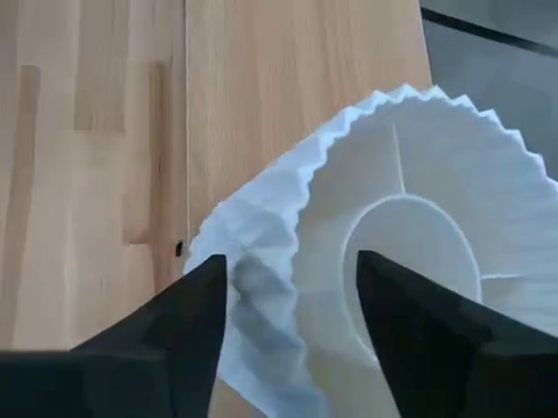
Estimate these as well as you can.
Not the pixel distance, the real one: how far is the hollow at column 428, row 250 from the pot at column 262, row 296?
Close to 107 millimeters.
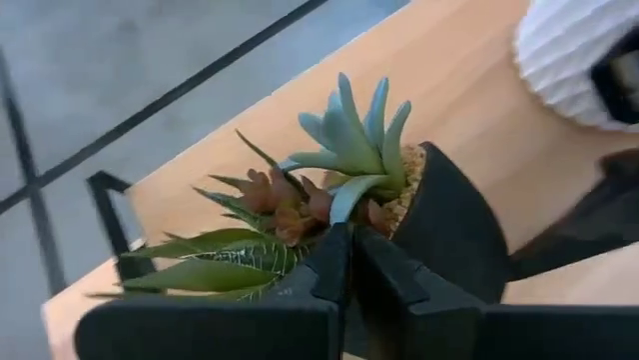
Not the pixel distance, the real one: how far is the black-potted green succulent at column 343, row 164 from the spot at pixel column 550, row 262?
Close to 93 millimeters.
